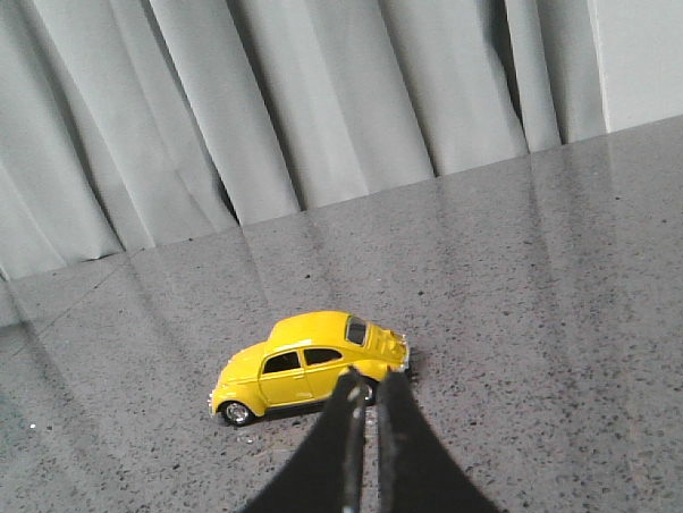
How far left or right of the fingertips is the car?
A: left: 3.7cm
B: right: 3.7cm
A: left: 3.7cm
